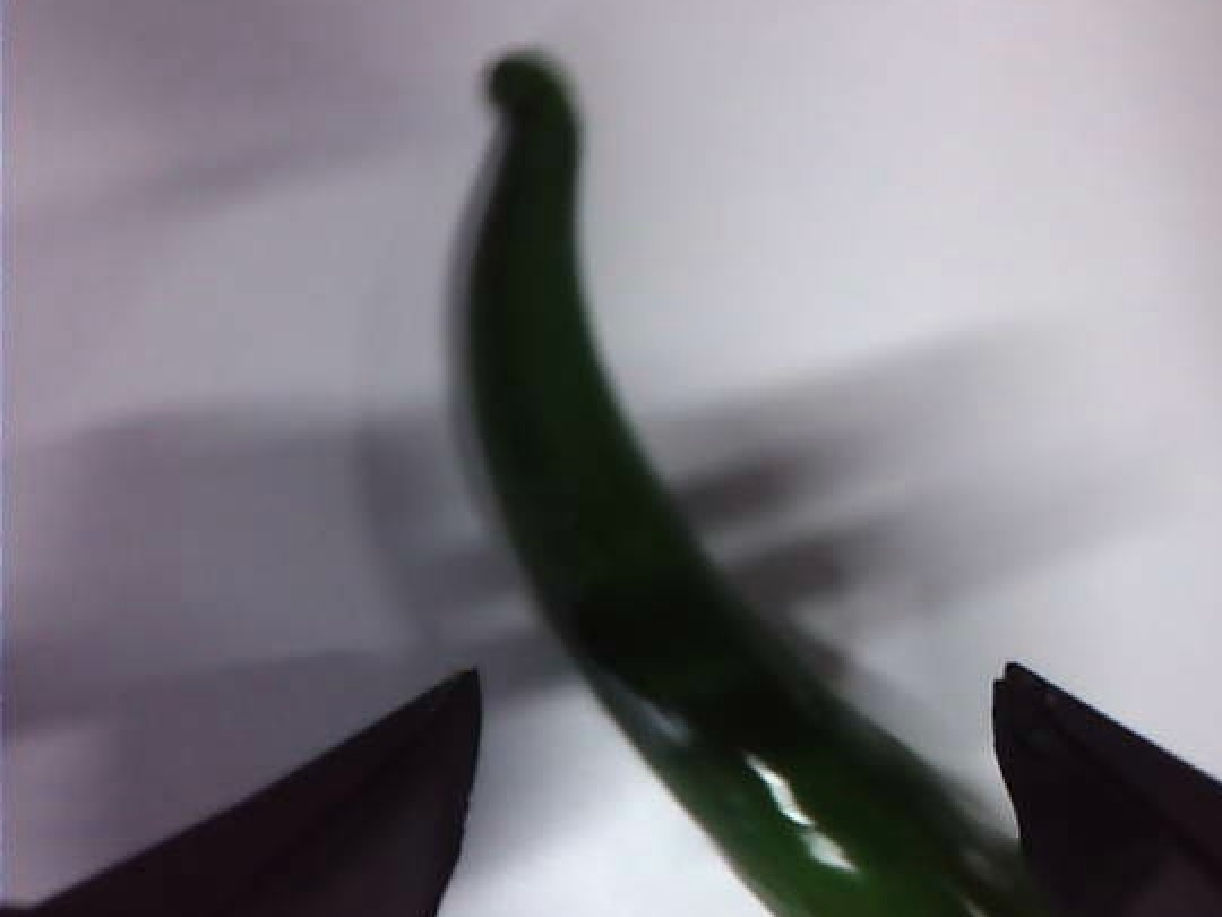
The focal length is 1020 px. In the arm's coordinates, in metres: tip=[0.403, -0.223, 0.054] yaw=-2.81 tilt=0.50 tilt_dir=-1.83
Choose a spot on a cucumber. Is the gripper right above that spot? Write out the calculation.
Cucumber: at (680, 673)
Going straight down, the gripper lands at: (729, 697)
Gap right in the picture ≈ -0.006 m
Gap up in the picture ≈ 0.003 m
Picture right, in the arm's axes = (cos(yaw), sin(yaw)) = (cos(-2.81), sin(-2.81)) = (-0.946, -0.326)
Picture up, in the arm's axes = (-sin(yaw), cos(yaw)) = (0.326, -0.946)
Move = gap right × picture right + gap up × picture up = -0.006 × (-0.946, -0.326) + 0.003 × (0.326, -0.946) = (0.007, -0.001) m
Target = tip + move = (0.403, -0.223) + (0.007, -0.001) = (0.410, -0.224) m
Length of the move = √(0.007² + (-0.001)²) = 0.007 m
Lined up (within 0.02 m)? 0.007 < 0.02, so yes
